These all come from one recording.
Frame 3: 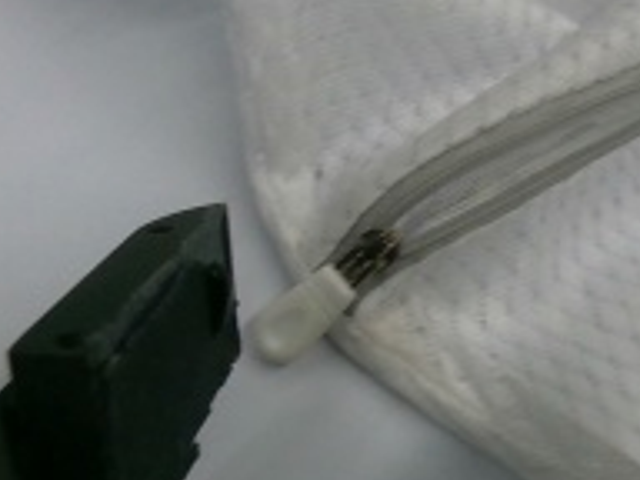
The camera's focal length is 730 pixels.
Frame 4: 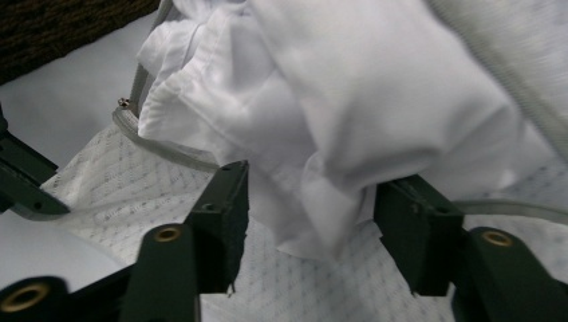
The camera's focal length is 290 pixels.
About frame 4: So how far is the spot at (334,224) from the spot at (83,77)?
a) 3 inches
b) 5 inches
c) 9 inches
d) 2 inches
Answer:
c) 9 inches
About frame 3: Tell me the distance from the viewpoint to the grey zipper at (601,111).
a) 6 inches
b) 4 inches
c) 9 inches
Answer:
a) 6 inches
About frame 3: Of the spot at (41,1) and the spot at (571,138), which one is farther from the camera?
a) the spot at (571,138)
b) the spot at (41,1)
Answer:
b) the spot at (41,1)
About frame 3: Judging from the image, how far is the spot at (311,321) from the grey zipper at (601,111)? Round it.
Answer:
3 inches
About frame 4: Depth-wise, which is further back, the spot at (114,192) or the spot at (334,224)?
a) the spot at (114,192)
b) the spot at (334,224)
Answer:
a) the spot at (114,192)
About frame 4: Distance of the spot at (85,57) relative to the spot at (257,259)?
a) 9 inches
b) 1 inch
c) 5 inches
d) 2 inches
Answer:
a) 9 inches
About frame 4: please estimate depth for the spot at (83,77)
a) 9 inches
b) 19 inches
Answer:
a) 9 inches
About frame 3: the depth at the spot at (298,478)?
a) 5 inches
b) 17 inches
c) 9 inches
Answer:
a) 5 inches
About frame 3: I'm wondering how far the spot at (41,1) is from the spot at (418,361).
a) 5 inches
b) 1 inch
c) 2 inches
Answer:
a) 5 inches
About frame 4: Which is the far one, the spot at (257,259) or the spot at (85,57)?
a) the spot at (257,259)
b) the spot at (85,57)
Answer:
b) the spot at (85,57)
